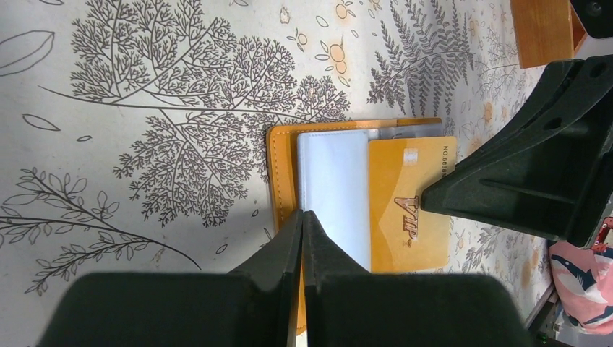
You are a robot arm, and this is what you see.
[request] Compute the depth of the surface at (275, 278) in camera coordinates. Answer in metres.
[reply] Around 0.072 m.
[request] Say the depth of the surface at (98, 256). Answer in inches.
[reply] Estimated at 4.1 in.
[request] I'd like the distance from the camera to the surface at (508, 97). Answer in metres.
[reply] I'd say 0.342 m.
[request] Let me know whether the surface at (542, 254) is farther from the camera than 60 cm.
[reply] no
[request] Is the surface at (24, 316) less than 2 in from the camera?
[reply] no
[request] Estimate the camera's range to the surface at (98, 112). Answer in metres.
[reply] 0.102 m, roughly.
